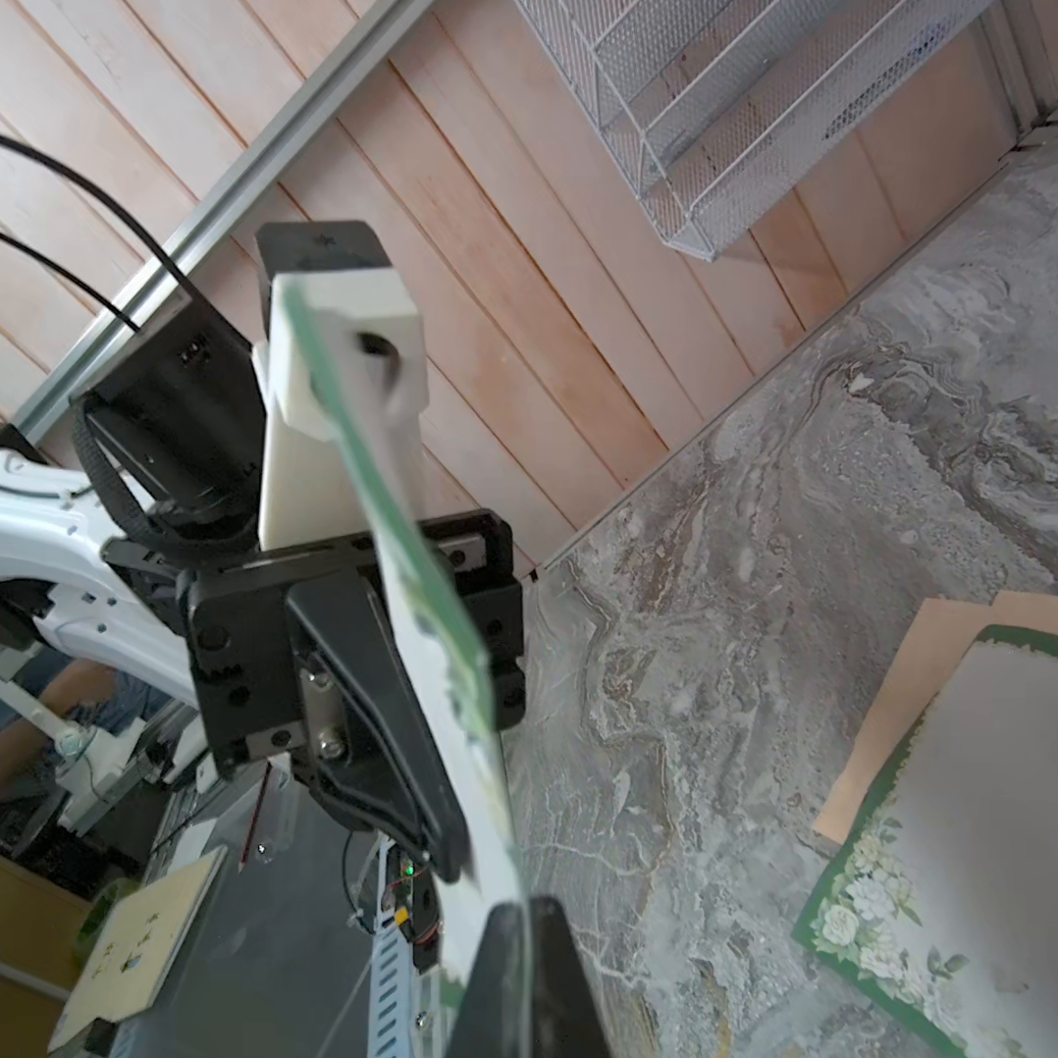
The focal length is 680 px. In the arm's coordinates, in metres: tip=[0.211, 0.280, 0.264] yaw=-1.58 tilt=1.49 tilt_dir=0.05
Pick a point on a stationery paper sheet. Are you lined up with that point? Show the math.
Stationery paper sheet: at (1000, 896)
Spot straight below the gripper: below the image
Gap right in the image ≈ 0.047 m
Gap up in the image ≈ 0.106 m
Image right, in the arm's axes = (cos(yaw), sin(yaw)) = (cos(-1.58), sin(-1.58)) = (-0.009, -1.000)
Image up, in the arm's axes = (-sin(yaw), cos(yaw)) = (1.000, -0.009)
Move = gap right × image right + gap up × image up = 0.047 × (-0.009, -1.000) + 0.106 × (1.000, -0.009) = (0.106, -0.048) m
Target = tip + move = (0.211, 0.280) + (0.106, -0.048) = (0.317, 0.232) m
Distance to move = √(0.106² + (-0.048)²) = 0.116 m
Lined up (within 0.02 m)? 0.116 ≥ 0.02, so no
